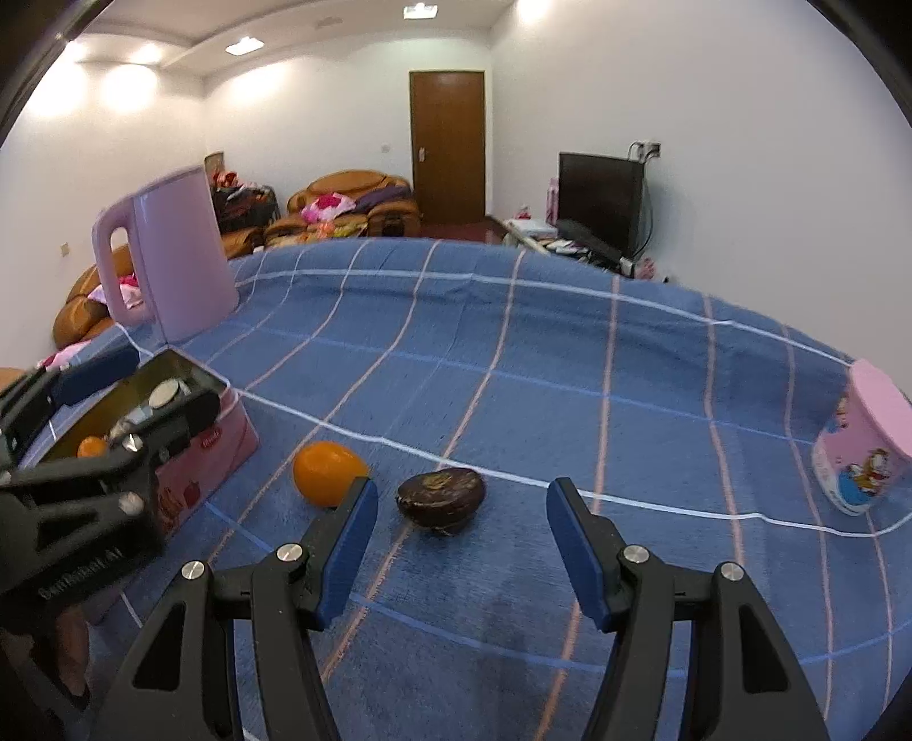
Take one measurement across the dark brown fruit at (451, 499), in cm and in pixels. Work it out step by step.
Real size: about 4.1 cm
Edge pixels: (400, 512), (485, 492)
Size in pixels = sqrt((485 - 400)^2 + (512 - 492)^2) = 87 px
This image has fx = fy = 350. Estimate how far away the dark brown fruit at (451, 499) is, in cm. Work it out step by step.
Distance from the camera = focal length * real size / size in pixels = 350 * 4.1 / 87 = 16.5 cm
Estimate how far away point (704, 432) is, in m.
0.204
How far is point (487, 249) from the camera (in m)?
0.313
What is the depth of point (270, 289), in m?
0.390
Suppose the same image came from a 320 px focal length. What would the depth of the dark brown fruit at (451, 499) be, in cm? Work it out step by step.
Distance from the camera = focal length * real size / size in pixels = 320 * 4.1 / 87 = 15.1 cm
